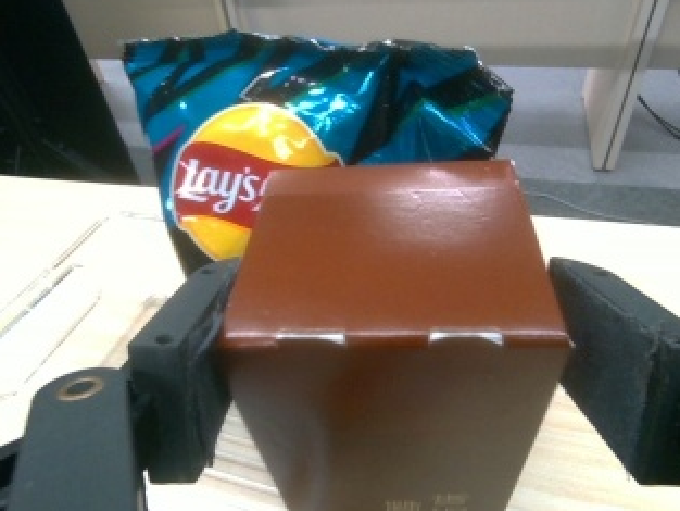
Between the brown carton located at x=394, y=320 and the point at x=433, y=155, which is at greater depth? The point at x=433, y=155
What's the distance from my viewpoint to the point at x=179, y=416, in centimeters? 6.8 cm
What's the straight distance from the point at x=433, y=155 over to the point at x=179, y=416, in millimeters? 90 mm
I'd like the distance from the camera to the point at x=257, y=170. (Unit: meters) 0.153 m
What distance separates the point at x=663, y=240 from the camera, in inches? 13.4 in
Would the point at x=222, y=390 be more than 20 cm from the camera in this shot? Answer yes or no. No
